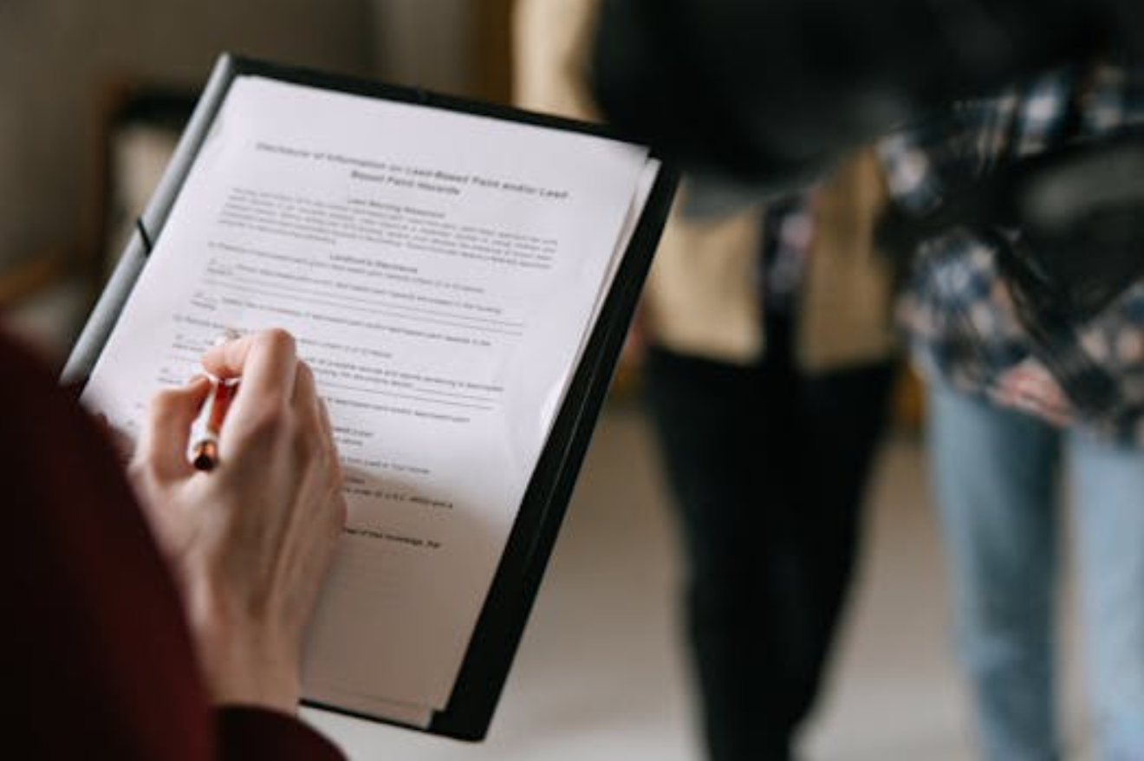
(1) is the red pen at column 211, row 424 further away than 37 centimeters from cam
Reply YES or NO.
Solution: YES
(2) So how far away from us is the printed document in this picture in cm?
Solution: 99.5 centimeters
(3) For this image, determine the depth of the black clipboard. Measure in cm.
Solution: 96.6 centimeters
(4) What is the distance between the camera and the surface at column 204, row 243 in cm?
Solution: 101.6 centimeters
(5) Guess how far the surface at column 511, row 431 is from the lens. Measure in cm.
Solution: 97.2 centimeters
